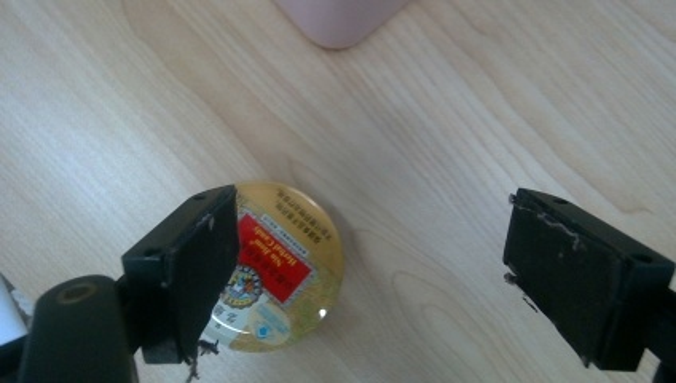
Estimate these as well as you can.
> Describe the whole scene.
A round gold tin with a red label lies on a light wood-grain surface, partly hidden by a black gripper finger on the left. A second black finger is on the right, with open surface between them. Part of a pale pinkish object shows at the top edge, and a bit of something pale is at the lower left edge.
> Compute the depth of the spot at pixel (364, 342) in camera coordinates. Answer in cm.
16.8cm
> Would you say the tin at pixel (282, 276) or the spot at pixel (445, 71) is farther from the camera?
The spot at pixel (445, 71)
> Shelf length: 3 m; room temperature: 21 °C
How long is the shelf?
The shelf is 3 m long.
> distance camera the spot at pixel (271, 327)
Answer in cm.
14.1cm
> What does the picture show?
It shows two black gripper fingers over a pale wooden surface, with a round gold tin by the left one.
> So how far is the tin at pixel (282, 276) from the spot at pixel (75, 23), in cm?
16.0cm
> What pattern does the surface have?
It has a light wood-grain pattern.
